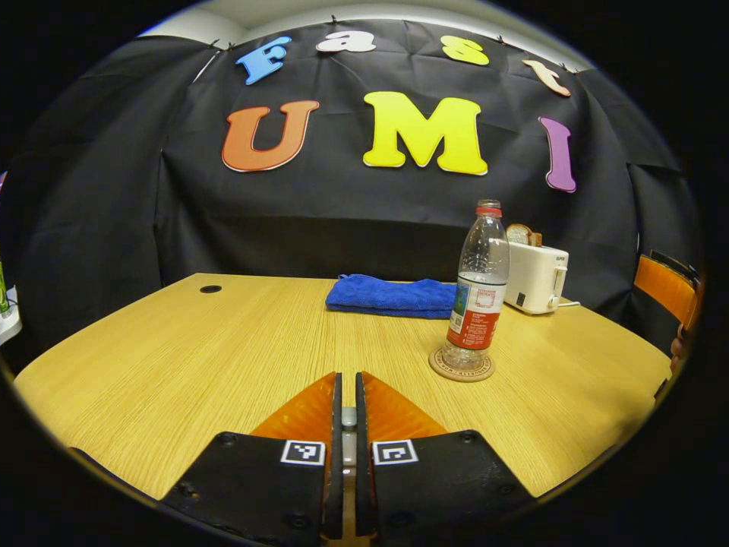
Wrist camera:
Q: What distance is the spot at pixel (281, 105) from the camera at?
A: 55.4 cm
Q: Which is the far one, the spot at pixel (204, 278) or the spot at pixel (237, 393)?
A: the spot at pixel (204, 278)
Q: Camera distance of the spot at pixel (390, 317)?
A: 42.6 cm
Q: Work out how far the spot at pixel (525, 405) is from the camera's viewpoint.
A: 18.1 cm
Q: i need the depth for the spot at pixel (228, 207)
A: 58.7 cm
